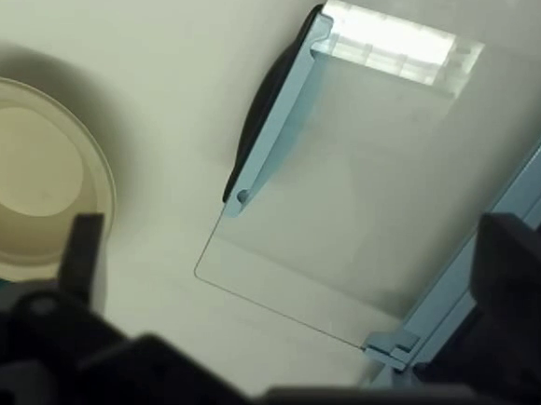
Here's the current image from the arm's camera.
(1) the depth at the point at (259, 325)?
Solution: Approximately 526 millimeters.
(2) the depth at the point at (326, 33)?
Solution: Approximately 349 millimeters.
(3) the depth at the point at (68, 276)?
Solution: Approximately 124 millimeters.
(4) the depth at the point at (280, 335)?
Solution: Approximately 528 millimeters.
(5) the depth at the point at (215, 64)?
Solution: Approximately 423 millimeters.
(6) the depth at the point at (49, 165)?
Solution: Approximately 471 millimeters.
